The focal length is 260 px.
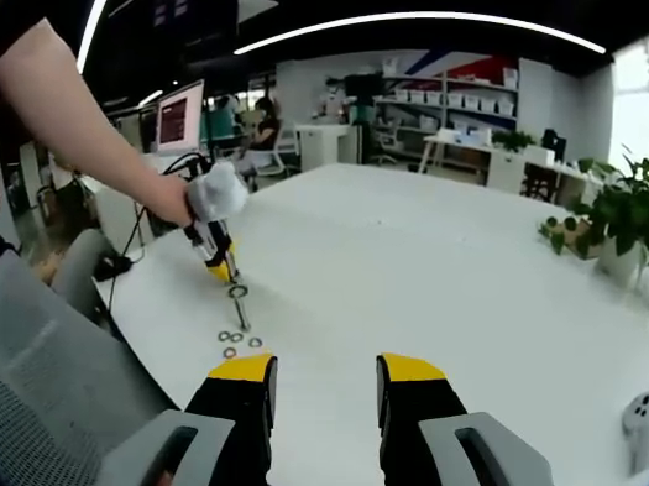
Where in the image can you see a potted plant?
(631, 238)

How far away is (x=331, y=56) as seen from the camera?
4729mm

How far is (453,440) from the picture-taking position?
0.05 metres

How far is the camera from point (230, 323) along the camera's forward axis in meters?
0.37

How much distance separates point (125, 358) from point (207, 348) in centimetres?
15.2

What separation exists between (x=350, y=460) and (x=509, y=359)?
253 millimetres

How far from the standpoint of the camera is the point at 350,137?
12.643 feet

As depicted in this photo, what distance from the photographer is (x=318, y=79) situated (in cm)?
505.4

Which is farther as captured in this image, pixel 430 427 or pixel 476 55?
pixel 476 55

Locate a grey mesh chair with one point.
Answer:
(26,403)

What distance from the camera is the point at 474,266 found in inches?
18.75

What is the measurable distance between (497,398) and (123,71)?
5.93 metres

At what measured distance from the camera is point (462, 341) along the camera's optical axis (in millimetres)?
315

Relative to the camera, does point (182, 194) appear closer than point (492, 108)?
Yes

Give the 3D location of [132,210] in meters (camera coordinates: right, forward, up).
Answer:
(-1.588, 1.732, 0.267)

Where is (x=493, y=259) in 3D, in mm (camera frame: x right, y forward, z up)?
(379, 495, -36)

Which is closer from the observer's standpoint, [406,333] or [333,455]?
[333,455]

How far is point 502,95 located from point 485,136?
2.10m

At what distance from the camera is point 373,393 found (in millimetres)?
262
